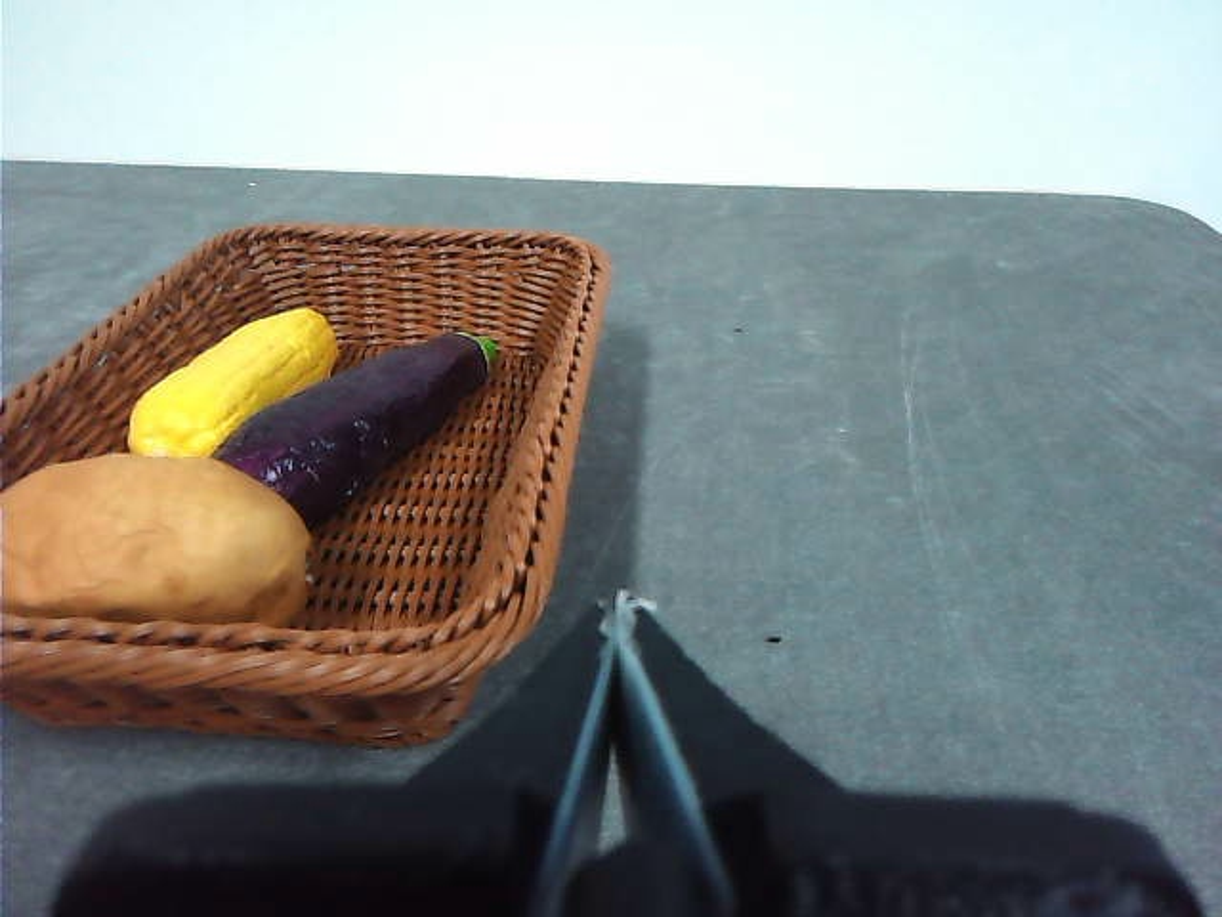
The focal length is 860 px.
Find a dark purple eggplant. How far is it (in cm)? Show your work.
Location: (358, 423)
Opposite edges: (332, 376), (398, 460)
Apparent size = √((398 − 332)² + (460 − 376)²) = 107 px
Physical size ≈ 4.1 cm
Depth = focal length × physical size ÷ apparent size = 860 × 4.1 ÷ 107 = 33.0 cm
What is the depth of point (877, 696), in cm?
27.3
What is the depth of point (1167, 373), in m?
0.456
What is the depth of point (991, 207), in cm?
68.5
